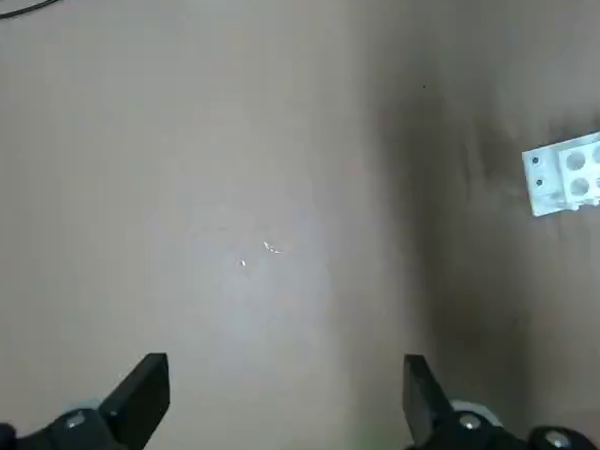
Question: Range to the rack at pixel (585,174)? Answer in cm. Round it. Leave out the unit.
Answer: 49

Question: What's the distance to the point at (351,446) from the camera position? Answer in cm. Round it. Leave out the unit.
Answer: 67

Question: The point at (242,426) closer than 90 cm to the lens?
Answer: Yes.

